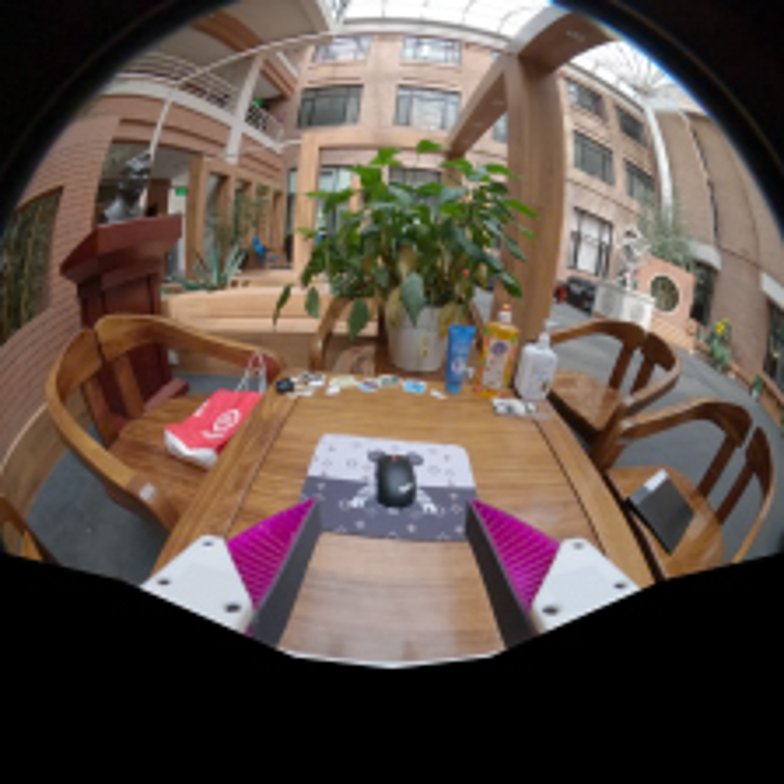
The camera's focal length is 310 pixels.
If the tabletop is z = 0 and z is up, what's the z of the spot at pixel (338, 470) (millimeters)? 0 mm
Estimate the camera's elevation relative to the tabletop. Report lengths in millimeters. 330 mm
